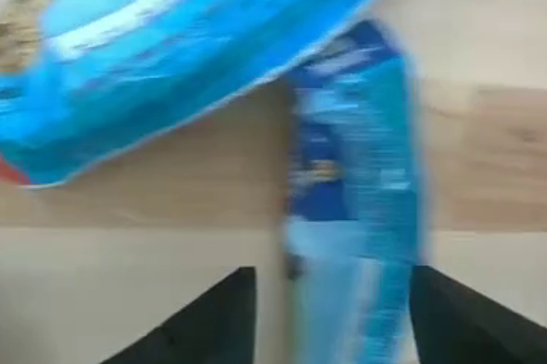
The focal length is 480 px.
- In 3D, how far are the fingertips from the shiny blue wrapped granola bar at (354, 244)?
- Distance is 0.4 in.
